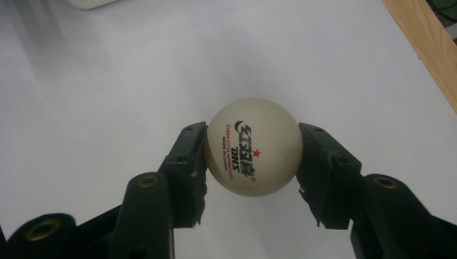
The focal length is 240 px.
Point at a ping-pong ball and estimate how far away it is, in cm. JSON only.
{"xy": [252, 140], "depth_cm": 8.3}
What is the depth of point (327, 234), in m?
0.248
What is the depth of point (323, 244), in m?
0.246
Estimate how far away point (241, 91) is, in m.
0.266
